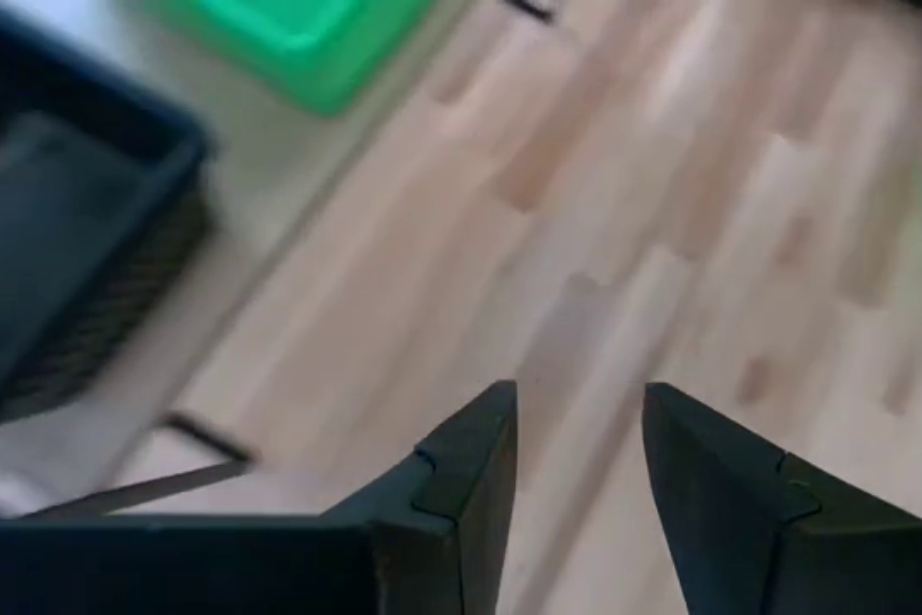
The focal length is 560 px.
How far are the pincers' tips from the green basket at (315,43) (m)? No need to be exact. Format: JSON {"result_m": 0.15}
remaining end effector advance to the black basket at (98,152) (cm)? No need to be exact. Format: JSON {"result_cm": 12}
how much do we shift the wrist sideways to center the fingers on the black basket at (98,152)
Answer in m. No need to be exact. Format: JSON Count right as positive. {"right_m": -0.18}
